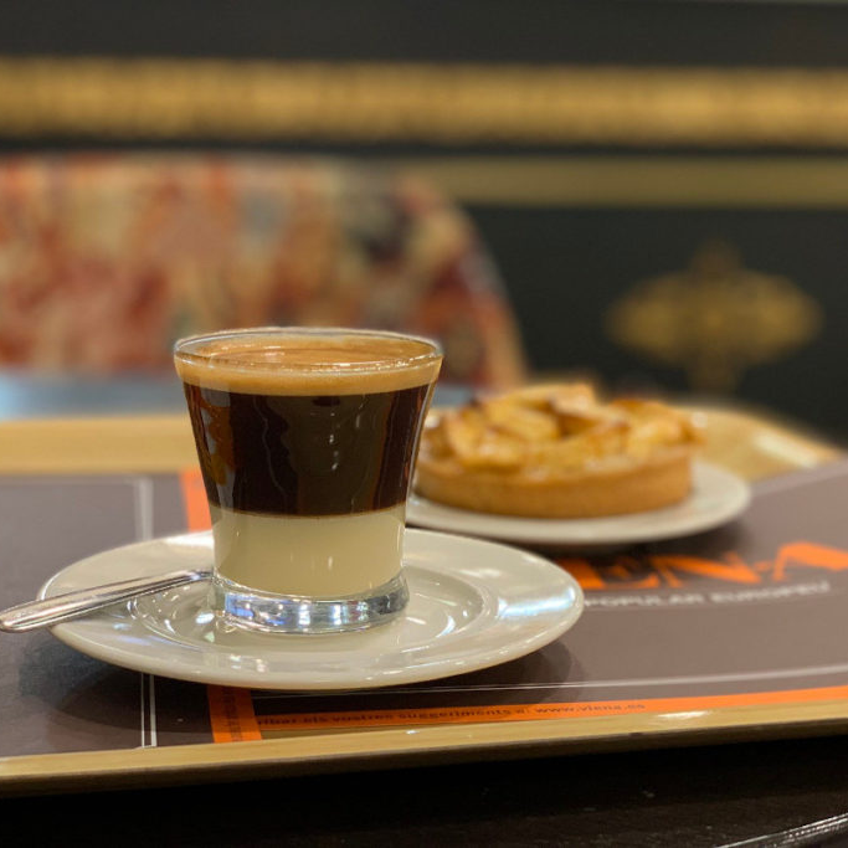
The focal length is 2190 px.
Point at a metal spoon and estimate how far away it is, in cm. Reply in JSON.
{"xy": [90, 599], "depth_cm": 54.8}
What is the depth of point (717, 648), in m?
0.581
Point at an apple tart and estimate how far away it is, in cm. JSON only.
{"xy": [559, 456], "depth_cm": 72.9}
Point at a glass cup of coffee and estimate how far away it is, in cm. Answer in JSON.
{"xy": [308, 469], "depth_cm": 58.0}
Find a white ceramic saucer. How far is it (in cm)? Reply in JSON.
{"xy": [399, 651], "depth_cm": 54.2}
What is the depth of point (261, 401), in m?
0.575
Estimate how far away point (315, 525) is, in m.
0.580
